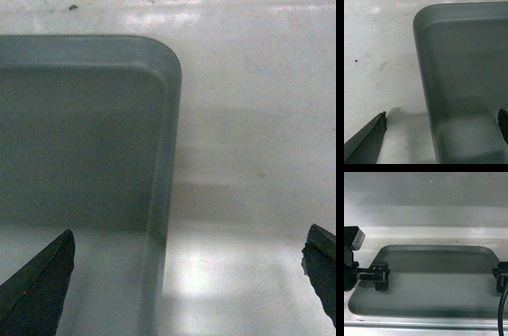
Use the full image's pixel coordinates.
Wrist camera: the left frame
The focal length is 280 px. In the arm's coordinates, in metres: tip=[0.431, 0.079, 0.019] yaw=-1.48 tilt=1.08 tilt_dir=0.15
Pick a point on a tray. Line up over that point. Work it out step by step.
Tray: at (45, 125)
Going straight down, the gripper lands at: (188, 254)
Error right in the picture ~ -0.081 m
Error up in the picture ~ 0.075 m
Picture right, in the arm's axes = (cos(yaw), sin(yaw)) = (cos(-1.48), sin(-1.48)) = (0.091, -0.996)
Picture up, in the arm's axes = (-sin(yaw), cos(yaw)) = (0.996, 0.091)
Move = error right * picture right + error up * picture up = -0.081 * (0.091, -0.996) + 0.075 * (0.996, 0.091) = (0.067, 0.088) m
Goal = tip + move = (0.431, 0.079) + (0.067, 0.088) = (0.498, 0.167) m
Distance to move = sqrt(0.067**2 + 0.088**2) = 0.111 m
Lined up before moving (within 0.02 m)? 0.111 >= 0.02, so no
